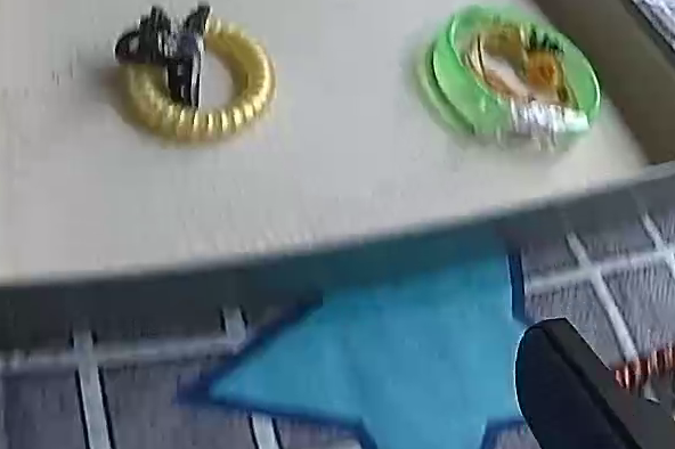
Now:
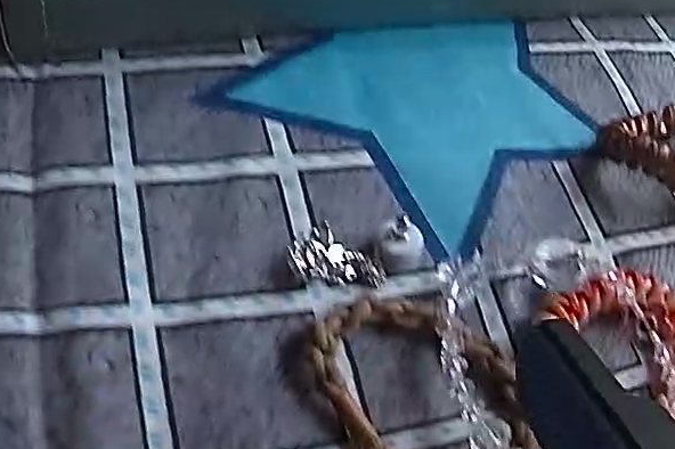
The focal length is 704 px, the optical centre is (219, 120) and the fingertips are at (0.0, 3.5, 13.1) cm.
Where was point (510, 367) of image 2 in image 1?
out of view
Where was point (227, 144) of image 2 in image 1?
out of view
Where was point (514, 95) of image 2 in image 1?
[509, 353]
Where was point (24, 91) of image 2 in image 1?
out of view
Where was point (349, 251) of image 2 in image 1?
out of view
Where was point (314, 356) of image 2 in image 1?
out of view
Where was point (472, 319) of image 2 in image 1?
out of view
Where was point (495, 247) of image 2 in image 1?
out of view
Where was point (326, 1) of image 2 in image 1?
[313, 268]
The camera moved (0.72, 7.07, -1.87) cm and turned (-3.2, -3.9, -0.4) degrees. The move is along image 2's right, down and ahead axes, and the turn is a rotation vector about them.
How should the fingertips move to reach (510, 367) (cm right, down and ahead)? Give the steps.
Same point in image 1: out of view, so can't triangulate
Depth ≈ 15.2 cm
Right of the camera ≈ 7.0 cm
Down from the camera ≈ 6.0 cm
From the fingertips = (right, down, depth) − fingertips = (7.0, 6.0, 15.2) − (0.0, 3.5, 13.1) = (7.0, 2.5, 2.1) cm
Would the fingertips close on that exact spot? no
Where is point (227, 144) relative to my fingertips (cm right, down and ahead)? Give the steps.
Same point in image 1: out of view, so can't triangulate
Depth ≈ 19.4 cm
Right of the camera = (x − centre x) × depth / focal length = (227 − 219) × 19.4 / 704 = 0.2 cm
Down from the camera = (y − centre y) × depth / focal length = (144 − 120) × 19.4 / 704 = 0.7 cm
From the fingertips = (right, down, depth) − fingertips = (0.2, 0.7, 19.4) − (0.0, 3.5, 13.1) = (0.2, -2.8, 6.3) cm
Would the fingertips close on that exact spot? no
